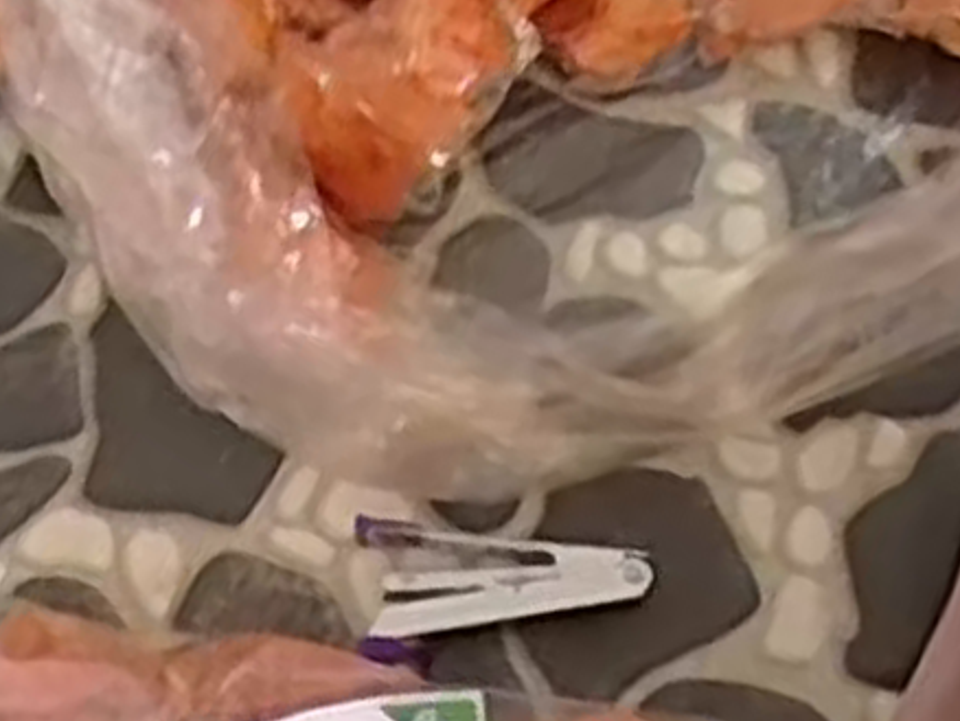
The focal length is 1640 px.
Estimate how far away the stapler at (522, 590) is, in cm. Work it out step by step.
Endpoints: (381, 582), (653, 582)
Real size ≈ 8.7 cm
Size in pixels = 653 - 381 = 272 px
Depth = focal length × real size / size in pixels = 1640 × 8.7 / 272 = 52.5 cm
